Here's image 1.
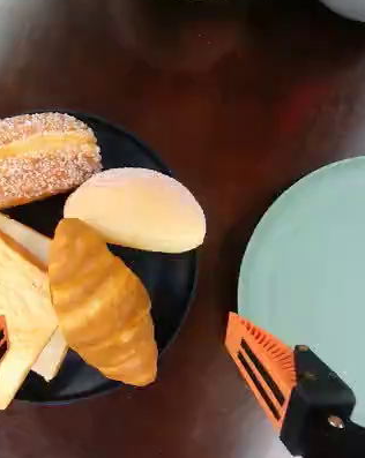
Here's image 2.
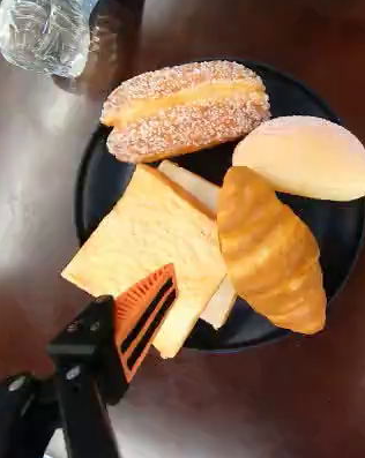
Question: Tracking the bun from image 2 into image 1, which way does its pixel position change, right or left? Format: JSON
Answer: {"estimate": "left"}

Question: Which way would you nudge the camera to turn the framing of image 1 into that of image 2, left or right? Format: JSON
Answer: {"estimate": "left"}

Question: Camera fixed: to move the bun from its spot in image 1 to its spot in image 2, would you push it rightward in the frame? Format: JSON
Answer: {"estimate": "yes"}

